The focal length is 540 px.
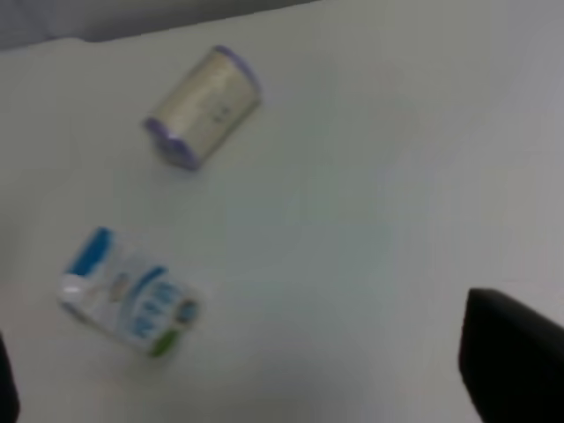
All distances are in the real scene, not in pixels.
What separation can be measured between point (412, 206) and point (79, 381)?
309mm

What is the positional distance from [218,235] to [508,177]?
0.810ft

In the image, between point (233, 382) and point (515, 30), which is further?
point (515, 30)

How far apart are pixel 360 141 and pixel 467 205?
116 mm

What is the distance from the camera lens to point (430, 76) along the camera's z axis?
1.683 ft

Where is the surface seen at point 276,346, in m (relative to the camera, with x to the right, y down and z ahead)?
(-0.008, 0.095, 0.414)

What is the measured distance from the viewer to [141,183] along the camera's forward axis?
0.544 metres

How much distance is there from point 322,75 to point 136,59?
0.796 ft

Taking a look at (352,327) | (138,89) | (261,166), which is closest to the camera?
(352,327)

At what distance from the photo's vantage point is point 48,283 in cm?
51.1

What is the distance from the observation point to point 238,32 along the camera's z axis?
626 millimetres

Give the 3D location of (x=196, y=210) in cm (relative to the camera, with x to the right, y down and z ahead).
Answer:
(-8.5, -1.2, 50.7)

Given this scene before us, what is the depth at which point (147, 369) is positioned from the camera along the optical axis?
435mm

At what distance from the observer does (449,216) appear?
430mm

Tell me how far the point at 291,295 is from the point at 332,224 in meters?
0.071

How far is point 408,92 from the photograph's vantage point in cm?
51.0

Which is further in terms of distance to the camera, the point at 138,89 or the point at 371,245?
the point at 138,89

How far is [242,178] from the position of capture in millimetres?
511

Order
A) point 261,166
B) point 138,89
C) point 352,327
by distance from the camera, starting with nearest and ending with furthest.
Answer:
point 352,327
point 261,166
point 138,89

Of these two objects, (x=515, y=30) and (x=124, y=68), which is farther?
(x=124, y=68)

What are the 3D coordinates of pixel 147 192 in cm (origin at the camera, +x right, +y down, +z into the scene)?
(-13.8, -3.0, 53.5)

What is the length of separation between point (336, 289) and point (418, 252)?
0.229 ft

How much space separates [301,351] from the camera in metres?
0.407
